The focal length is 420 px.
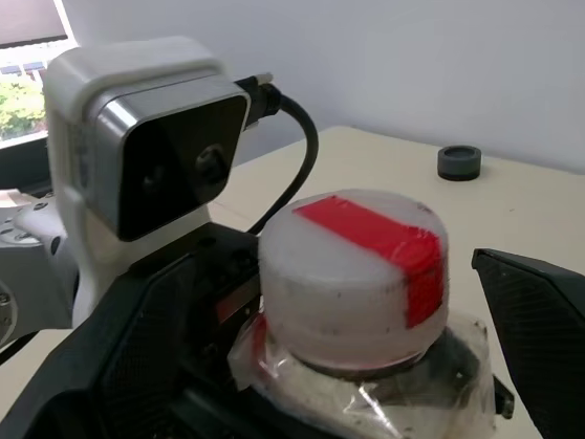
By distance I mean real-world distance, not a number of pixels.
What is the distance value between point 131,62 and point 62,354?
0.072 metres

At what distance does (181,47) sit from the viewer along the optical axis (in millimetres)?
116

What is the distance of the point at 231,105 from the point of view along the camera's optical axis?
111mm

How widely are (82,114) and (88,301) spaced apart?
0.072 meters

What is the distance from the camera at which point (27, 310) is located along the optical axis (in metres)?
0.179

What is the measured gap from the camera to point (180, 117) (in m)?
0.100

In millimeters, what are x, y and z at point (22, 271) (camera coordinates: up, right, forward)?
(-22, -112, 172)

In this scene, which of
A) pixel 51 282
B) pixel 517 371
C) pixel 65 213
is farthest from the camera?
pixel 51 282

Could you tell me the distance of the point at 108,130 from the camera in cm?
9.4

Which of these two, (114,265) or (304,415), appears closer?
(304,415)

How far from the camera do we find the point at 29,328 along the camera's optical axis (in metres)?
0.183

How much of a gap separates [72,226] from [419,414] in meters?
0.102

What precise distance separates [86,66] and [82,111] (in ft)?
0.038

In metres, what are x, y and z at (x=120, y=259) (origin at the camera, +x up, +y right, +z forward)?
(-0.013, -0.055, 0.133)

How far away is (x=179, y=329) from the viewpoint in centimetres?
8.6

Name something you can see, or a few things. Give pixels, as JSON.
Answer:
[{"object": "white cap", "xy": [353, 278]}]

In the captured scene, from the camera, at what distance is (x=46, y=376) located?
0.061 m
